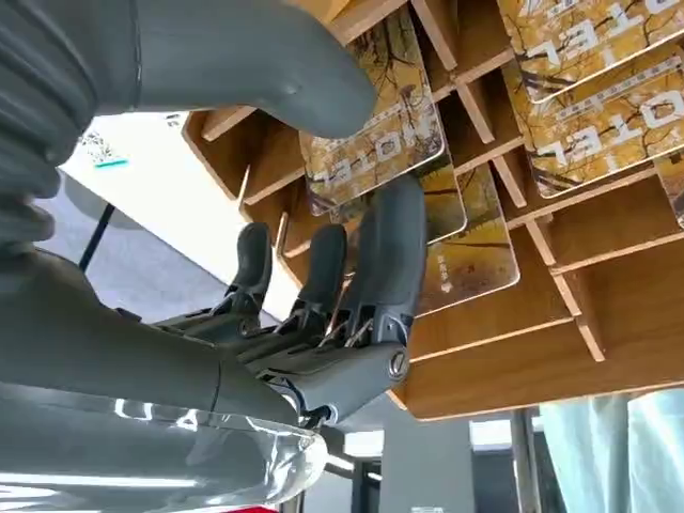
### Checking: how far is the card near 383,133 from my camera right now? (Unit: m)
approximately 0.151 m

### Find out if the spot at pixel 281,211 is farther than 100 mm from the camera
yes

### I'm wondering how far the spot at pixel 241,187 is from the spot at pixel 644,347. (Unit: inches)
approximately 7.1 in

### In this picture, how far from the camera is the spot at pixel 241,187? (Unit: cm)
approximately 19.8 cm

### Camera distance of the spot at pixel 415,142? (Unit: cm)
approximately 14.3 cm

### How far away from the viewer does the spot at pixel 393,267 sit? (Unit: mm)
approximately 131 mm

